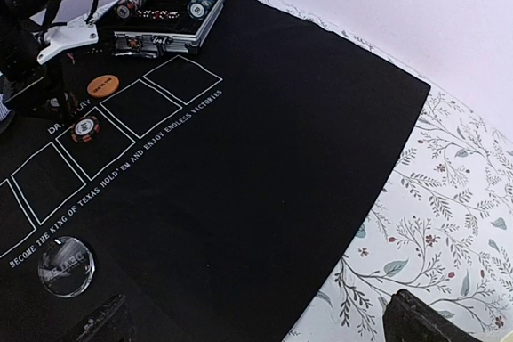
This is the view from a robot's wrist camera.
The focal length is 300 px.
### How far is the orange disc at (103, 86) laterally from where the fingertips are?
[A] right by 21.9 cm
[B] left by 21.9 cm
[B] left by 21.9 cm

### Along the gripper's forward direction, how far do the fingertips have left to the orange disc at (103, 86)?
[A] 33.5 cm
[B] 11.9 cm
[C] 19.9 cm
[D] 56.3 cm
[A] 33.5 cm

